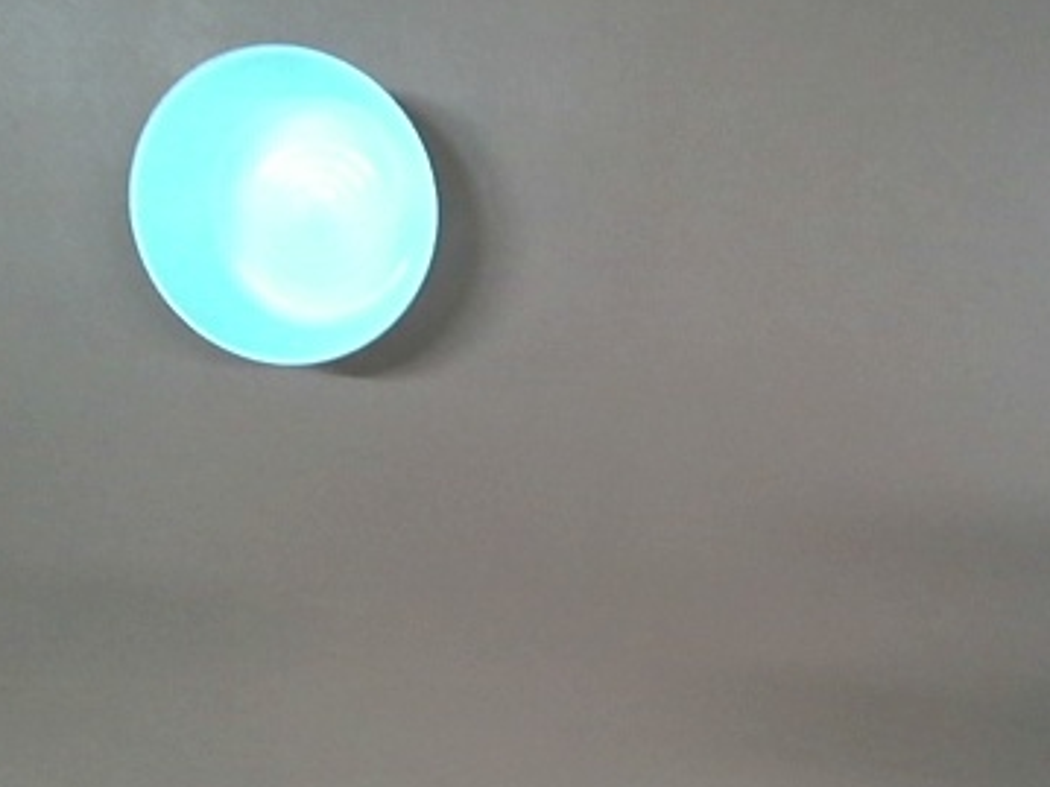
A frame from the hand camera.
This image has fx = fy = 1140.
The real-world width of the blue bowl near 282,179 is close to 12cm.
